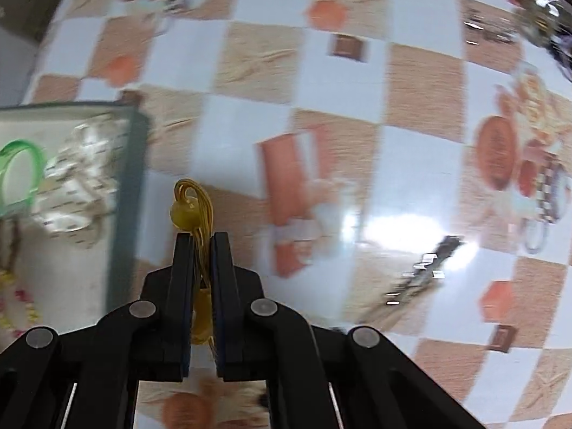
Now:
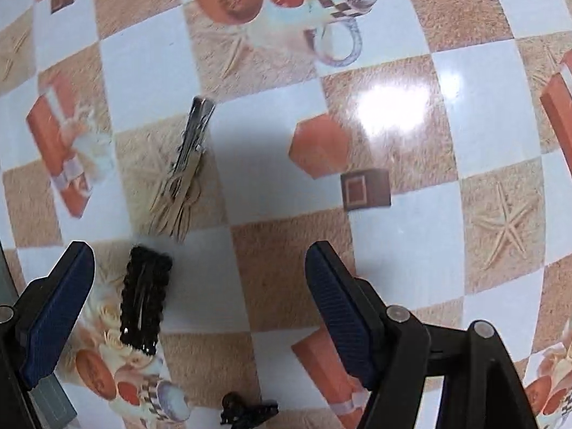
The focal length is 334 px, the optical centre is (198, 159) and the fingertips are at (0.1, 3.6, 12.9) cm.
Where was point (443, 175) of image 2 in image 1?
[537, 343]
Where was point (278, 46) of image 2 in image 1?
[508, 221]
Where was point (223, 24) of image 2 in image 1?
[485, 182]
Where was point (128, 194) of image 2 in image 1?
[353, 281]
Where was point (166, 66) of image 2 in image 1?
[434, 190]
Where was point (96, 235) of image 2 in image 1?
[297, 304]
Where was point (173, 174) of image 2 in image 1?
[403, 284]
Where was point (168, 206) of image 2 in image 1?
[380, 305]
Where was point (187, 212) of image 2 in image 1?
[395, 317]
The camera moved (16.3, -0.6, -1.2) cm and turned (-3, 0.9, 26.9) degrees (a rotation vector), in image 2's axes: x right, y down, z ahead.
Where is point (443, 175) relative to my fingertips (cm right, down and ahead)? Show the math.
Match in image 1: (537, 343)
Lens distortion: too large to triangulate
Estimated depth ~ 13.7 cm
Right of the camera ~ 12.5 cm
Down from the camera ~ 0.8 cm
Offset = (right, down, depth) - fingertips = (12.5, 0.8, 13.7) - (0.1, 3.6, 12.9) = (12.4, -2.8, 0.8) cm
Between the fingers? no
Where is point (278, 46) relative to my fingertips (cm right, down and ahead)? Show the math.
Match in image 1: (508, 221)
Lens distortion: too large to triangulate
Estimated depth ~ 16.9 cm
Right of the camera ~ 4.3 cm
Down from the camera ~ -6.1 cm
Offset = (right, down, depth) - fingertips = (4.3, -6.1, 16.9) - (0.1, 3.6, 12.9) = (4.2, -9.7, 4.0) cm
Between the fingers? no
